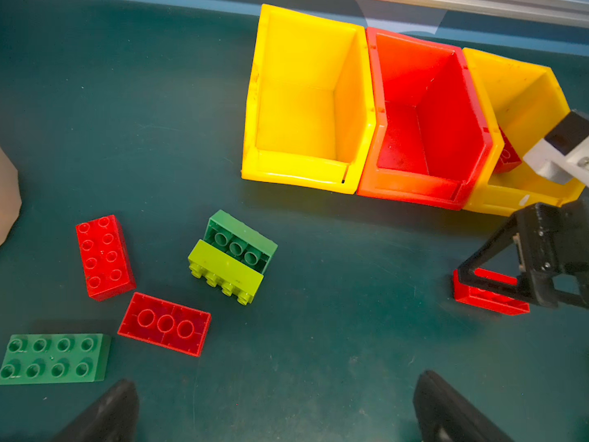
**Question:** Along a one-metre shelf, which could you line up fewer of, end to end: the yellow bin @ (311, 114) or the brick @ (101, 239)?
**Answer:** the yellow bin

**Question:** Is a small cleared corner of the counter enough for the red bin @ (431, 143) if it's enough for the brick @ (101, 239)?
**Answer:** no

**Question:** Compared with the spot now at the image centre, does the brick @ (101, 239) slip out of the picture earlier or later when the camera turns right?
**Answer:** earlier

